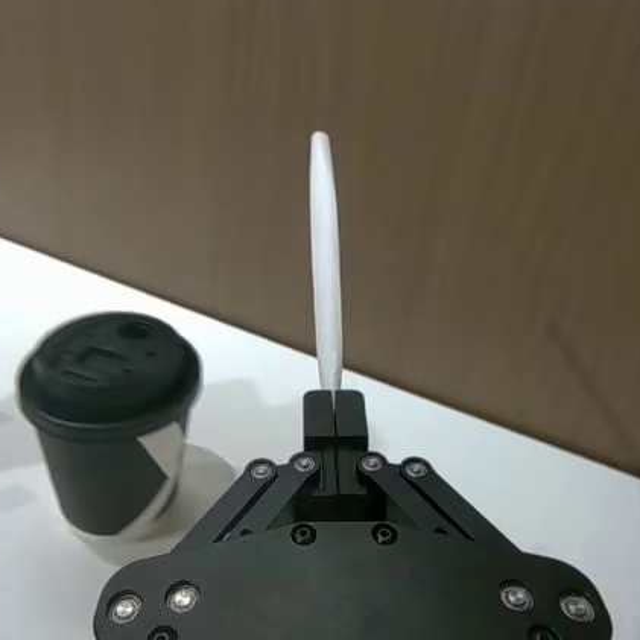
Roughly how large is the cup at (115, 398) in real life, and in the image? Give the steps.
True size ≈ 11.4 cm
Opposite edges: (84, 318), (161, 513)
Apparent size = √((161 − 84)² + (513 − 318)²) = 210 px
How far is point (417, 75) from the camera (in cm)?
37.5
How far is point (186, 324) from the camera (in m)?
0.529
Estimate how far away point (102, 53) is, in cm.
48.5
